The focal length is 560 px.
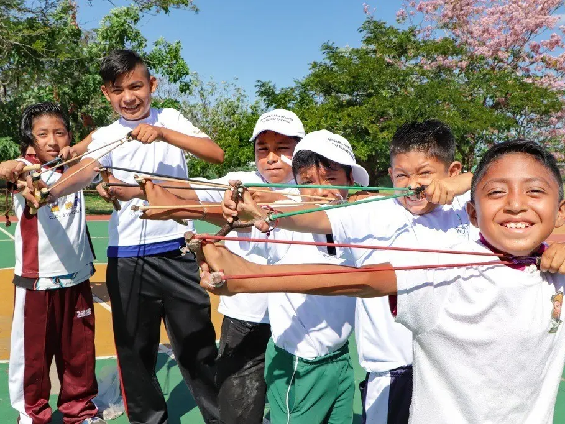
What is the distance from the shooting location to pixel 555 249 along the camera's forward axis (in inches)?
59.3

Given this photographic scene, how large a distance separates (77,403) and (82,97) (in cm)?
1230

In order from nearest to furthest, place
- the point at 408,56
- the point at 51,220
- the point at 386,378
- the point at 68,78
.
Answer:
1. the point at 386,378
2. the point at 51,220
3. the point at 68,78
4. the point at 408,56

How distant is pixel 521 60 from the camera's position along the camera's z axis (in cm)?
1798

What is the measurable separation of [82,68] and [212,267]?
1399 centimetres

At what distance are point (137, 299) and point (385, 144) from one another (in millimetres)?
13571

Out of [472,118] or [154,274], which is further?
[472,118]

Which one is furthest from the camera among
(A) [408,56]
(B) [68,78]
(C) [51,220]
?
(A) [408,56]

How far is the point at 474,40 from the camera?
18008 mm

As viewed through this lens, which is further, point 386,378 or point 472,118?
point 472,118

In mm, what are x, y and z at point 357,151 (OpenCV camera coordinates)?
(2078, -1687, 15627)

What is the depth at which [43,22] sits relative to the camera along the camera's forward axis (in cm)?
1331

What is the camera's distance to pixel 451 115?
1481cm

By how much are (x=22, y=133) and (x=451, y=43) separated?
53.4 feet

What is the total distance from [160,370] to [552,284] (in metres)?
3.42

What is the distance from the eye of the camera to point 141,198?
245 centimetres

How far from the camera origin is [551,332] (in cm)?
159

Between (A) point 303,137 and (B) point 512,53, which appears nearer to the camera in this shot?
(A) point 303,137

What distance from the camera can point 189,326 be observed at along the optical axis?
10.6 ft

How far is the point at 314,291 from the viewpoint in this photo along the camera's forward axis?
1.50 metres

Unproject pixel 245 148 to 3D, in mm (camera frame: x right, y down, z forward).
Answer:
(-997, -1689, 15085)

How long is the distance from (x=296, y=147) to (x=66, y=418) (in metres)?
2.17

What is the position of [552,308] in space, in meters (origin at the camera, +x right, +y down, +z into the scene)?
(0.77, 0.27, 1.58)
